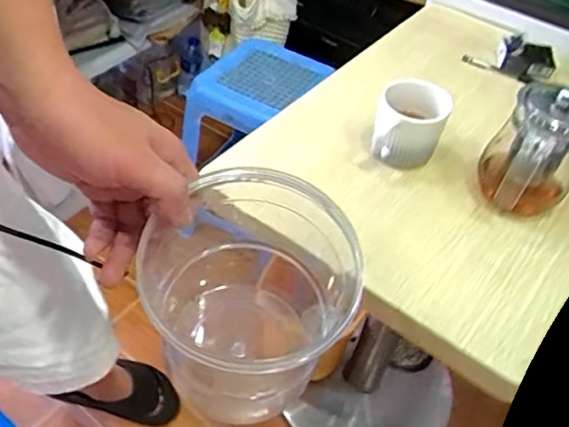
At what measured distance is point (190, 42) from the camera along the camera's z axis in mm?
1715

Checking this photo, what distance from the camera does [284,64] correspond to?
127.8 cm

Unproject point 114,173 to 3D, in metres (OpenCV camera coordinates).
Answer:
(-0.104, -0.024, 0.335)

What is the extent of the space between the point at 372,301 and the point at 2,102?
0.37 m

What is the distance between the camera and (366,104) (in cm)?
76.1

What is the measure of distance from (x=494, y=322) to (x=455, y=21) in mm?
591

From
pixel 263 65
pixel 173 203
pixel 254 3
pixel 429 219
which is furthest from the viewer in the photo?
pixel 254 3

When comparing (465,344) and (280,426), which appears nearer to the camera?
(465,344)

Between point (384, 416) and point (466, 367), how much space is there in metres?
0.69

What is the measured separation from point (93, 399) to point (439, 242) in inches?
29.61

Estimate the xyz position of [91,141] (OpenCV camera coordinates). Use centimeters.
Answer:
(-11.6, -4.3, 32.8)

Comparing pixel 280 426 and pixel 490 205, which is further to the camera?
pixel 280 426

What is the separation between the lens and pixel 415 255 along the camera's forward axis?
57.5 centimetres

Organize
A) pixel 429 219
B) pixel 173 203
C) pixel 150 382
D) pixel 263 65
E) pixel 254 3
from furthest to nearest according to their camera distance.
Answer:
1. pixel 254 3
2. pixel 263 65
3. pixel 150 382
4. pixel 429 219
5. pixel 173 203

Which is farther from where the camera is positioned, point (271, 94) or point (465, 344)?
point (271, 94)

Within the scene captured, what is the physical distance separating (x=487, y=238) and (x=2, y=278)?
485mm

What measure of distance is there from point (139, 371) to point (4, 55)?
922mm

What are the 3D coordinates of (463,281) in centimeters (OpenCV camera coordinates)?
(17.5, 6.7, 55.8)

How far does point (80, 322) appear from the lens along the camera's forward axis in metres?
0.58

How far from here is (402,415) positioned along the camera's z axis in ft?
3.81

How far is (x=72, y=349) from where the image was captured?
58.0 cm

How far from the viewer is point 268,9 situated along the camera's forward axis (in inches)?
57.36

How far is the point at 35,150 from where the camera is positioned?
0.35 meters
